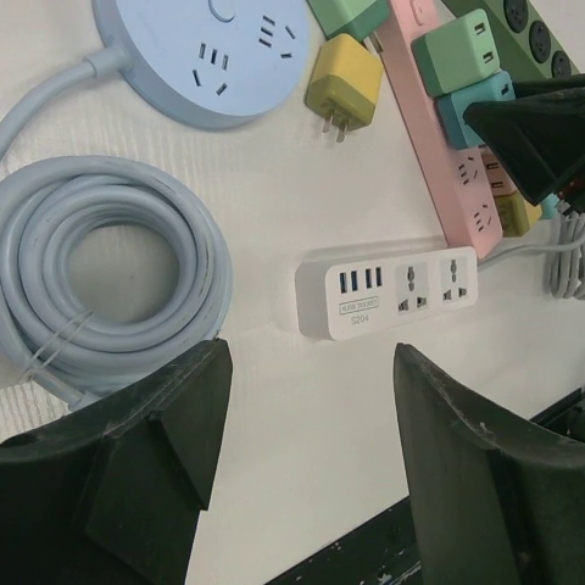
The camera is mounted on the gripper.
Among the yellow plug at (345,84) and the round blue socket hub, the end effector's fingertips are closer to the round blue socket hub.
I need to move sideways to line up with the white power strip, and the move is 3.0 centimetres right.
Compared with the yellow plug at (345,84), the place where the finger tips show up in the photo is lower.
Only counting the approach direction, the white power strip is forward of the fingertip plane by 11.5 centimetres.
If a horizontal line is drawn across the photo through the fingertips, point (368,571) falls below it.
